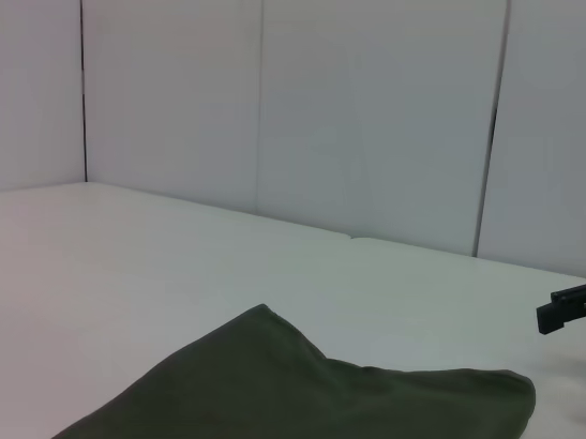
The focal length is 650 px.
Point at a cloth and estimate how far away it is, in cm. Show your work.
Location: (246, 423)
Edges: (99, 410), (532, 410)
Size in the image = 532 − 99 = 433 px
Physical size ≈ 29.3 cm
Depth = focal length × physical size / size in the image = 650 × 29.3 / 433 = 44.0 cm
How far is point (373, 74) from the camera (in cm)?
89.3
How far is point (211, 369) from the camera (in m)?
0.491
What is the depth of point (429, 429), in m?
0.426
